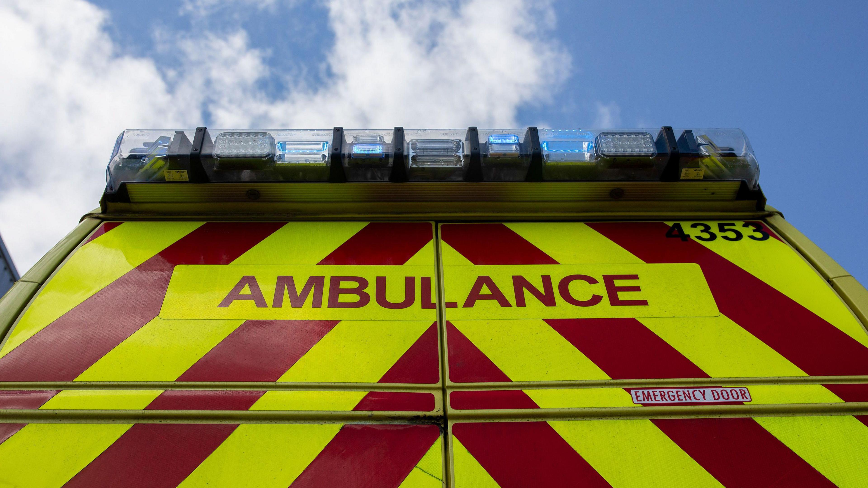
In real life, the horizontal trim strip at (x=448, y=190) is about 1.36 m long.
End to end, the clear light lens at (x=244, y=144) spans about 0.13 m.
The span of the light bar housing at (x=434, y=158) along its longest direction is 1.41 m.
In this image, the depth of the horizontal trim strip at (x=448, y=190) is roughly 1.49 m.
